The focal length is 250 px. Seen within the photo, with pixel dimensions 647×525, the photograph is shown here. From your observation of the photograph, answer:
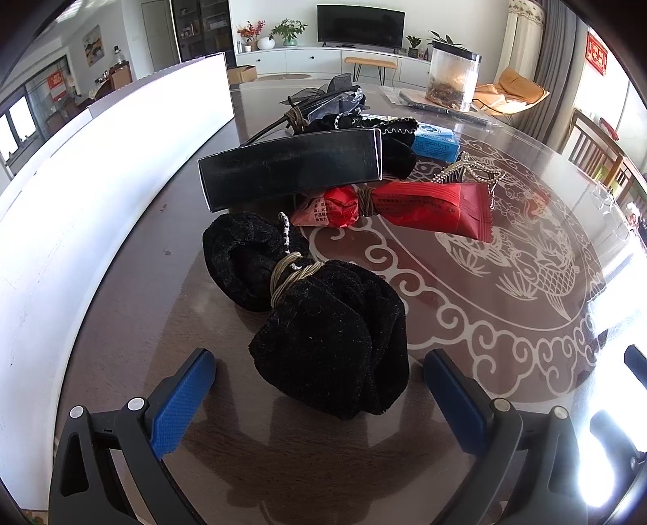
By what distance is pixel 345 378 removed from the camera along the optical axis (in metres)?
0.083

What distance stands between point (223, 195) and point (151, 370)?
10.6 cm

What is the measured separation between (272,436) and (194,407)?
0.037 metres

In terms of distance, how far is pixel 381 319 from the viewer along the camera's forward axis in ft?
0.312

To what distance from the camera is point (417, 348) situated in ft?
0.384

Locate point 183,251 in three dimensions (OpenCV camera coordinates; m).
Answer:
(-0.090, -0.022, 0.152)

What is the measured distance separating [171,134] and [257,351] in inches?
8.68

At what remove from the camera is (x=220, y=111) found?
24.0 centimetres

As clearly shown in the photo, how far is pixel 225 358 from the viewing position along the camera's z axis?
0.382 feet

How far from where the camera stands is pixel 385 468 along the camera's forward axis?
8.7 centimetres

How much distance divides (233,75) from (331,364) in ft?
9.719

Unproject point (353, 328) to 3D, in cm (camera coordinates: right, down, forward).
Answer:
(1.3, 1.6, 8.6)

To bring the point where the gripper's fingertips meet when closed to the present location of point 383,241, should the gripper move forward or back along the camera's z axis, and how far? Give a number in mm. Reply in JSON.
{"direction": "forward", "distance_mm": 22}

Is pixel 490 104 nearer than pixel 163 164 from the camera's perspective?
No

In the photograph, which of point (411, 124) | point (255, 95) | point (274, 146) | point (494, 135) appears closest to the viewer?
point (274, 146)

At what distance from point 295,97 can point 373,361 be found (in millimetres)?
252

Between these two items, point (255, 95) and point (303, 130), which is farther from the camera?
point (255, 95)

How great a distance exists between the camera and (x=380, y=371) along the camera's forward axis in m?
0.090

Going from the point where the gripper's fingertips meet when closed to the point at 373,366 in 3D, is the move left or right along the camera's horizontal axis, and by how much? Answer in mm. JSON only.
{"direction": "right", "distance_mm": 22}

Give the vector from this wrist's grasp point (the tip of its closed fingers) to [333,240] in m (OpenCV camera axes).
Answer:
(0.011, -0.061, 0.023)

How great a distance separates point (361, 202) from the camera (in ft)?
0.446

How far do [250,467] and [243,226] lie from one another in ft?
0.355

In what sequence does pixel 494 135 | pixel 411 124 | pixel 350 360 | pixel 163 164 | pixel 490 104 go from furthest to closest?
1. pixel 490 104
2. pixel 494 135
3. pixel 163 164
4. pixel 411 124
5. pixel 350 360

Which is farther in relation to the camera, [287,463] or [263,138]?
[263,138]

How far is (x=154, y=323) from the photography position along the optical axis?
125 millimetres

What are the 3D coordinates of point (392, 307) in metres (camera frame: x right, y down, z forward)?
(0.031, 0.010, 0.099)

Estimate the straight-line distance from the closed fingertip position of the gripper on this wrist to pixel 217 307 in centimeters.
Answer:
5.9
